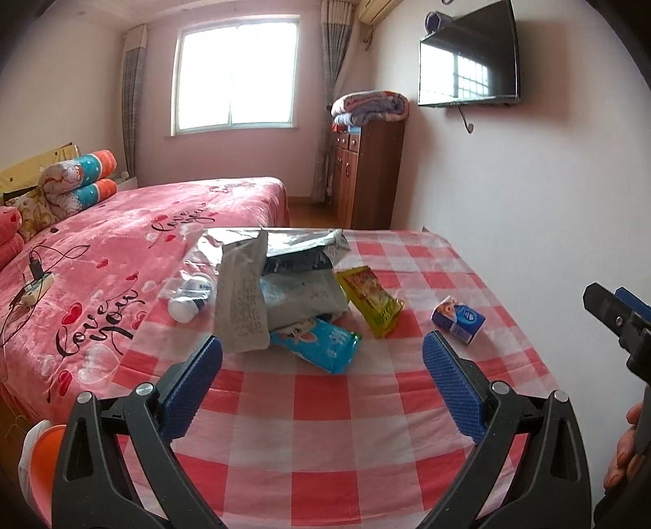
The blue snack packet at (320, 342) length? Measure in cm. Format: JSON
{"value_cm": 8.1}
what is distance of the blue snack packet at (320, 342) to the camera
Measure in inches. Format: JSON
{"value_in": 10.4}
